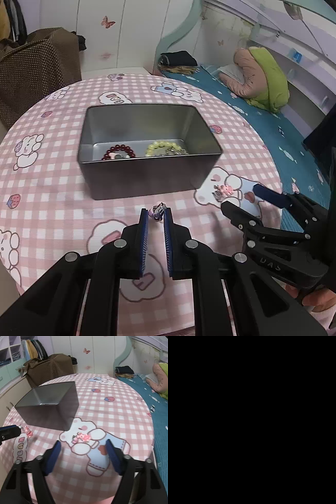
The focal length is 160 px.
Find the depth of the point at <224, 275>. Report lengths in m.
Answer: 0.062 m
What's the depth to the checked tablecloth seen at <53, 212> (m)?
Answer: 0.148 m
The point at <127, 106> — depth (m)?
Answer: 0.189 m
